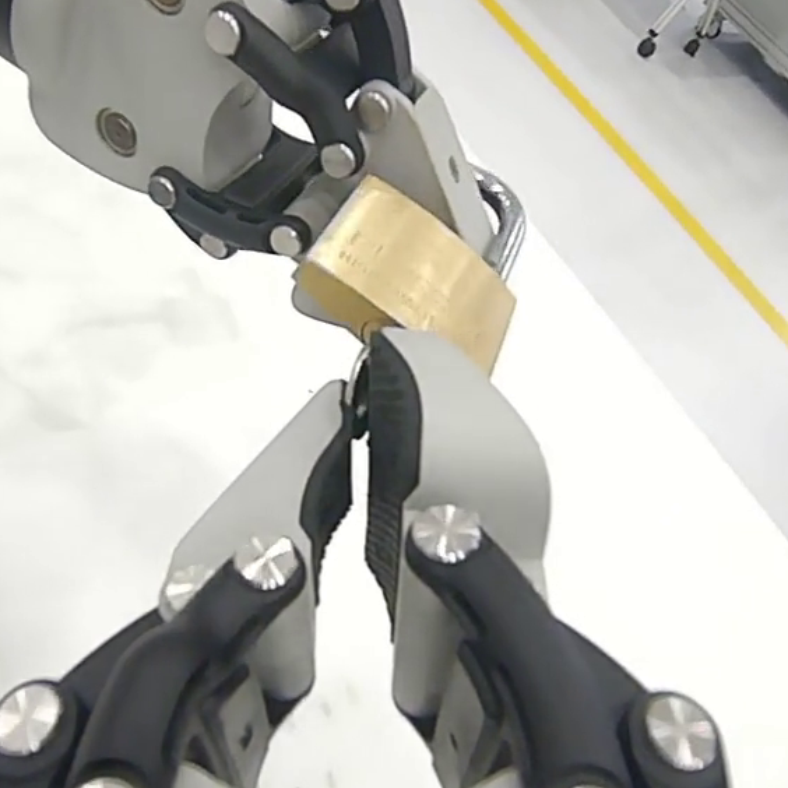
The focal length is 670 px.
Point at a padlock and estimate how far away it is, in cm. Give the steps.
Pixel: (414, 280)
Opposite edges: (322, 232), (503, 341)
Apparent size = √((503 − 322)² + (341 − 232)²) = 211 px
True size ≈ 4.6 cm
Depth = focal length × true size / apparent size = 670 × 4.6 / 211 = 14.6 cm
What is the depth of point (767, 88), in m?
2.852
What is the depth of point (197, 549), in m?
0.090
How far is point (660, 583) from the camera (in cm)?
37.7
